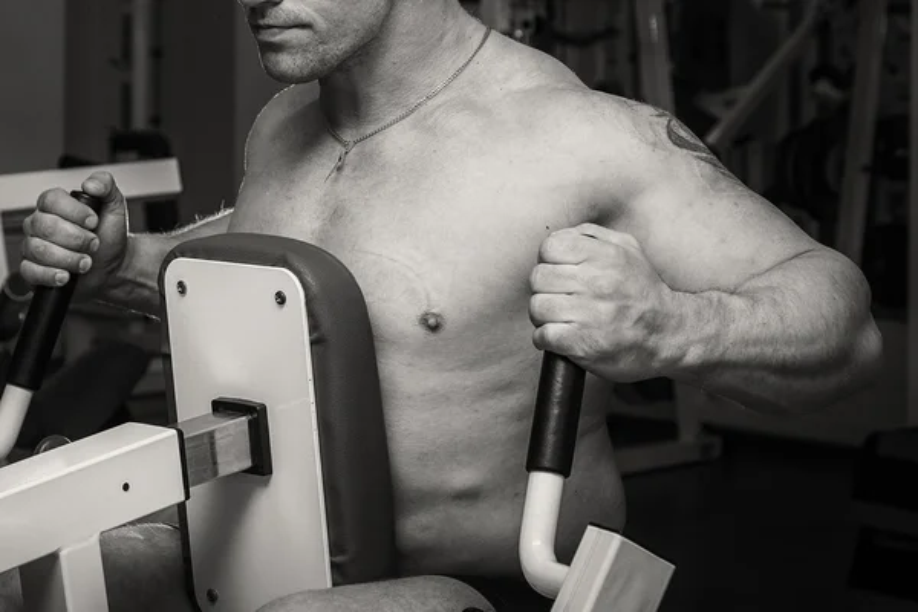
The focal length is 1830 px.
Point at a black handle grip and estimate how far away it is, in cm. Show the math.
Position in the image: (43, 323)
Edges: (20, 386), (91, 196)
Size in pixels = sqrt((91 - 20)^2 + (386 - 196)^2) = 203 px
Actual size ≈ 17.1 cm
Depth = focal length * actual size / size in pixels = 1830 * 17.1 / 203 = 154.2 cm
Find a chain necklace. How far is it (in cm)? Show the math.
Position in the image: (403, 115)
Edges: (326, 176), (490, 34)
Size in pixels = sqrt((490 - 326)^2 + (176 - 34)^2) = 217 px
Actual size ≈ 18.7 cm
Depth = focal length * actual size / size in pixels = 1830 * 18.7 / 217 = 157.7 cm
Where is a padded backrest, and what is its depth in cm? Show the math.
Position in the image: (334, 397)
Edges: (276, 237), (389, 577)
Size in pixels = sqrt((389 - 276)^2 + (577 - 237)^2) = 358 px
Actual size ≈ 27.2 cm
Depth = focal length * actual size / size in pixels = 1830 * 27.2 / 358 = 139.0 cm
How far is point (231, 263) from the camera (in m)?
1.43
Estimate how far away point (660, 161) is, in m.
1.47
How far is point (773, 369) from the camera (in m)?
1.37
